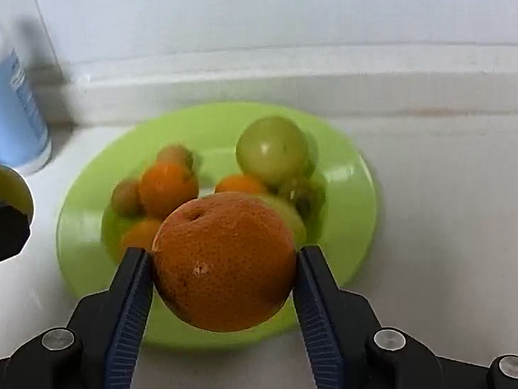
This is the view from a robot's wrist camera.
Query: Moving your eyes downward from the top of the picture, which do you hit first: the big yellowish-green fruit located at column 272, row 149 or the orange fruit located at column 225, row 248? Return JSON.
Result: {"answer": "the big yellowish-green fruit"}
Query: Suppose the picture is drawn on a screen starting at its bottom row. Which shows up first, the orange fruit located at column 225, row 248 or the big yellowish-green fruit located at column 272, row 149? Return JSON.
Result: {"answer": "the orange fruit"}
